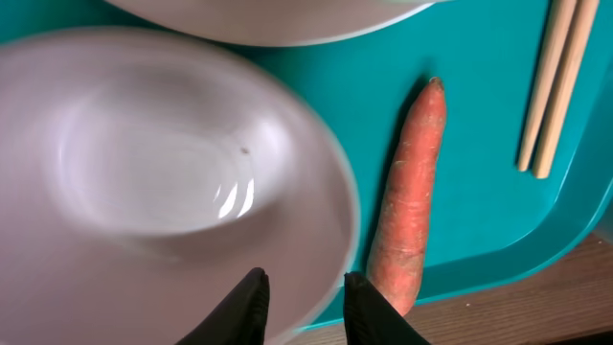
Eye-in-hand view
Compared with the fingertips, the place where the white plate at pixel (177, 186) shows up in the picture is higher.
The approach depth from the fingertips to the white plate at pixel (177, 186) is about 43mm.
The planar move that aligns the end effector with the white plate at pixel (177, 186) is 53mm to the left and 10mm up.
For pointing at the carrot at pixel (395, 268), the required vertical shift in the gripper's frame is down.
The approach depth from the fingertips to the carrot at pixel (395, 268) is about 44mm.
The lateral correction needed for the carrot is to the right.
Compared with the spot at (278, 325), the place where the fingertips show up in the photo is higher.
